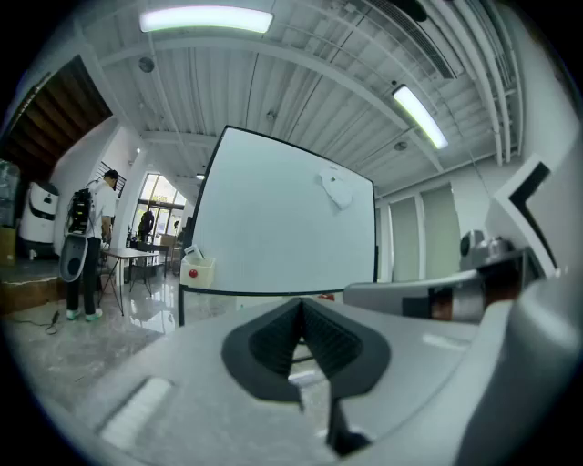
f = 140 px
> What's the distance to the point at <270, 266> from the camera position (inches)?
The scene depth at the point at <270, 266> is 22.7 inches.
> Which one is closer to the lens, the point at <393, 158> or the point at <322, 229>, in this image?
Between the point at <393, 158> and the point at <322, 229>, the one that comes first in depth is the point at <322, 229>.
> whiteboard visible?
yep
